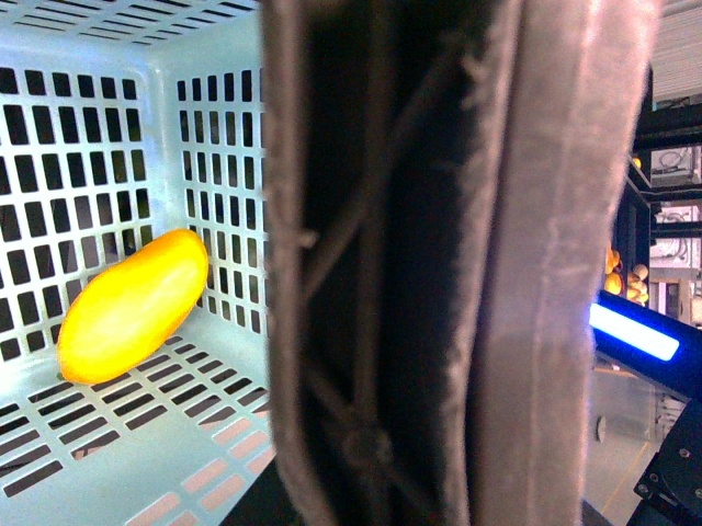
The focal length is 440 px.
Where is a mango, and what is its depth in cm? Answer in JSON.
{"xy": [132, 308], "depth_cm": 27.8}
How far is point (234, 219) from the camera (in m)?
0.296
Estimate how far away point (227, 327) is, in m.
0.333
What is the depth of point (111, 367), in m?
0.276
